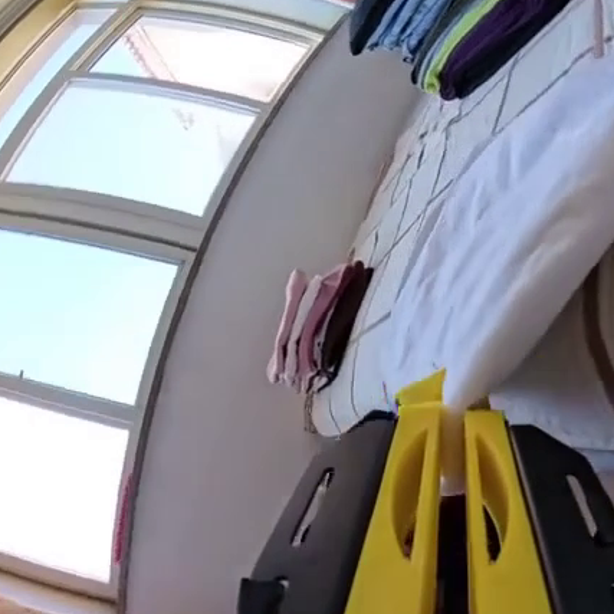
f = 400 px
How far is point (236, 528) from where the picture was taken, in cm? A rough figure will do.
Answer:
About 115 cm.
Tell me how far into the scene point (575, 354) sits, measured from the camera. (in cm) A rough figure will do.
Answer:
About 19 cm.
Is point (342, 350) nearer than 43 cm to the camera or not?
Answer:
No.
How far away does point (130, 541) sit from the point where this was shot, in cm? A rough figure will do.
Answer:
About 113 cm.
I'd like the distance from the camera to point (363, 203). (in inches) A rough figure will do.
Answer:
About 57 in.
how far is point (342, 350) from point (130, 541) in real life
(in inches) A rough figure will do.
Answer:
About 37 in.
